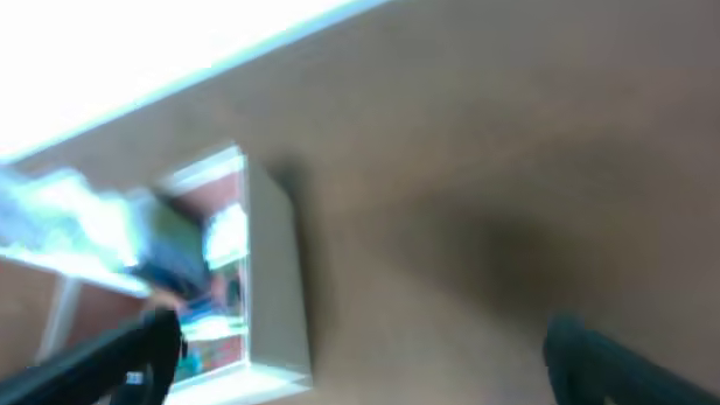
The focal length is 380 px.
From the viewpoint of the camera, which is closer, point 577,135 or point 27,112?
point 577,135

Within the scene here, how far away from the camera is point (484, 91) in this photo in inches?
15.78

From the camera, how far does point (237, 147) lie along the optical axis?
0.501 metres

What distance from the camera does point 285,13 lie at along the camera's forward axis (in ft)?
1.778

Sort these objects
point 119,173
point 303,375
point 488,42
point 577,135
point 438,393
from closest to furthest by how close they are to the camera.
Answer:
point 438,393, point 303,375, point 577,135, point 488,42, point 119,173

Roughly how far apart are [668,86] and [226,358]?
0.453 meters

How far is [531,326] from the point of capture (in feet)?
0.894

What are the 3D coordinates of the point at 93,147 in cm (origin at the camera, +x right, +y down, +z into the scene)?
(-46.0, -9.5, 64.5)

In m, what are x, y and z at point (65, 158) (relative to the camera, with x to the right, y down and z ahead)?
(-0.523, -0.079, 0.663)

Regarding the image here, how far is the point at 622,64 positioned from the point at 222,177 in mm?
393

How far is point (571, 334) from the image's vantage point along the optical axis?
0.083 metres

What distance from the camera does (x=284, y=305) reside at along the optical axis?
1.001 ft

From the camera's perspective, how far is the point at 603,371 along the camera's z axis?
71mm

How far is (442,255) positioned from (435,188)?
69mm

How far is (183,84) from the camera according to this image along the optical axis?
2.051ft

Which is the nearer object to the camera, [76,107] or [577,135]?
[577,135]

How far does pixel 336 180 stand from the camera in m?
0.410

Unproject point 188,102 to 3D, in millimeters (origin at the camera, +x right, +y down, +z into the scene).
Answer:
(-278, -163, 608)

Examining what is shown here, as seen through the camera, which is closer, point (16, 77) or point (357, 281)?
point (357, 281)

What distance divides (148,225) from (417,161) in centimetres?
25.4

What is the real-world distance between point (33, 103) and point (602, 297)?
841 mm

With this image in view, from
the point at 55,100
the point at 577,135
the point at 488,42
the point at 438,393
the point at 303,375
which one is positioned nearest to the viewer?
the point at 438,393

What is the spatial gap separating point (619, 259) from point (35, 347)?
24.06 inches
